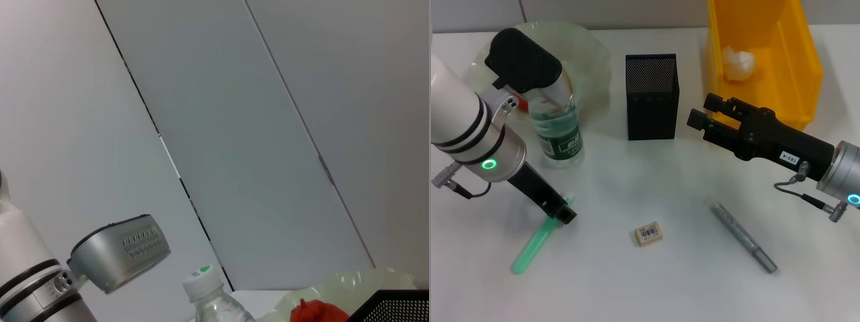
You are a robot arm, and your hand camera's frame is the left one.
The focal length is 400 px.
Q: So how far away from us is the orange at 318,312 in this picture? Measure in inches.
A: The orange at 318,312 sits about 18.0 in away.
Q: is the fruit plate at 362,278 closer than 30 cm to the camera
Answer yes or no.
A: no
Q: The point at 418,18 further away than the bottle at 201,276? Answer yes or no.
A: yes
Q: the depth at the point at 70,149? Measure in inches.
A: 32.5 in, roughly.
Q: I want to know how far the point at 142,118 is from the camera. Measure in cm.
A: Close to 91.4 cm.
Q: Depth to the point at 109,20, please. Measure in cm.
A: Its depth is about 90.8 cm.
